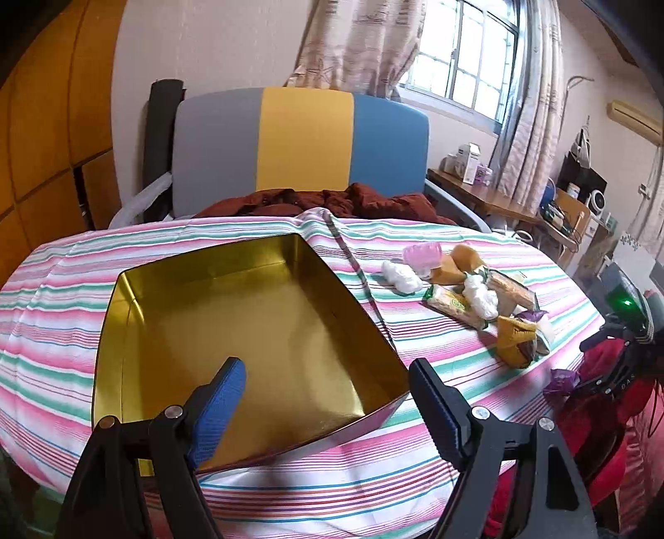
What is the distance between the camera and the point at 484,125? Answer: The depth is 120.4 cm.
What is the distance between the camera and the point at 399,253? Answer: The depth is 47.7 cm.
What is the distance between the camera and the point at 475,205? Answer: The depth is 97.6 cm.
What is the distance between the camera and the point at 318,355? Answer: The depth is 27.3 cm.
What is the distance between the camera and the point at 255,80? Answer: The depth is 86.5 cm.
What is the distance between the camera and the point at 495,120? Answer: The depth is 118.9 cm.
